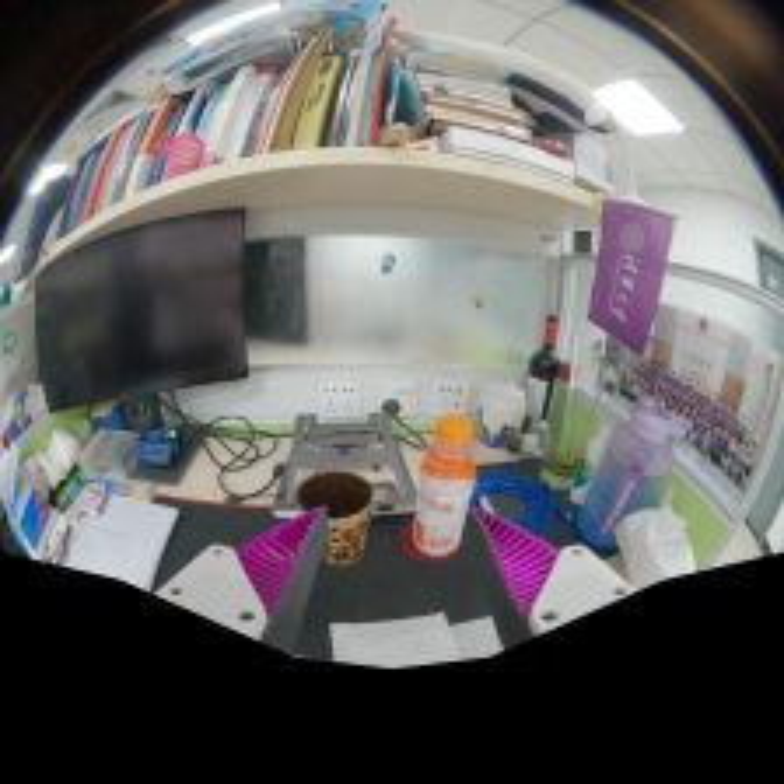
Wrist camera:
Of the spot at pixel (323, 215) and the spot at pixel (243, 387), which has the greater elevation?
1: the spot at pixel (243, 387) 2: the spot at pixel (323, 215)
2
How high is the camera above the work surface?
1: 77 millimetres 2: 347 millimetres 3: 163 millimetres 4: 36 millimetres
2
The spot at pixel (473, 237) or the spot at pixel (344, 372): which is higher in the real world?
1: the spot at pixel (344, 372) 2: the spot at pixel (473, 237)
2
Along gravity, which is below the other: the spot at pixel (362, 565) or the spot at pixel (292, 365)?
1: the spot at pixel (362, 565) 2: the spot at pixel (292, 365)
1
